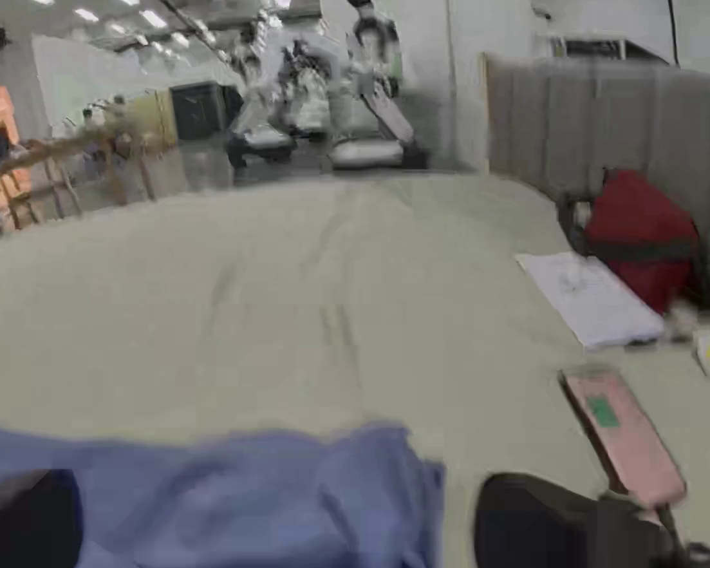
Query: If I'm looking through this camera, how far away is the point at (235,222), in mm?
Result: 767 mm
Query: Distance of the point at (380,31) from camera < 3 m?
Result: yes
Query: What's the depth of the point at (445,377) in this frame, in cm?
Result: 34.7 cm
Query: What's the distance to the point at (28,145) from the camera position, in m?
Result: 1.422 m
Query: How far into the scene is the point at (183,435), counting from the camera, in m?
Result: 0.274 m
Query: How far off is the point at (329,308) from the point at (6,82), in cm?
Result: 809.2 cm
